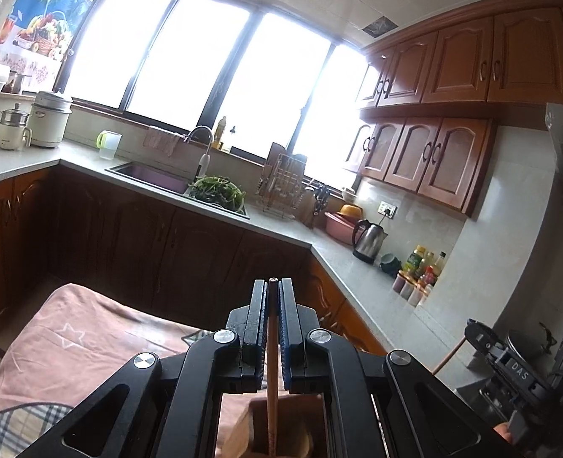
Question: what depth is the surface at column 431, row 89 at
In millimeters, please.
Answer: 968 millimeters

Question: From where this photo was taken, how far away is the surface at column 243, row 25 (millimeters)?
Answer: 1528 millimeters

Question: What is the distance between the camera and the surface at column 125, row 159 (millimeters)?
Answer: 1418 millimeters

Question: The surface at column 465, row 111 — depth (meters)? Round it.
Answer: 0.83 meters

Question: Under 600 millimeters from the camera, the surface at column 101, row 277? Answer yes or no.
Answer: no

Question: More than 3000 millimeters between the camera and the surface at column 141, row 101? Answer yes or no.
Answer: no

